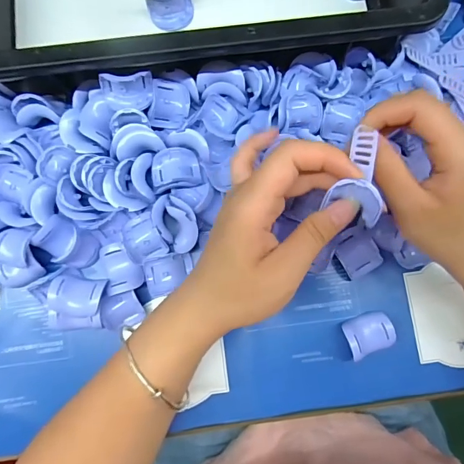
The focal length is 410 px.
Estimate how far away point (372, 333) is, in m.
0.300
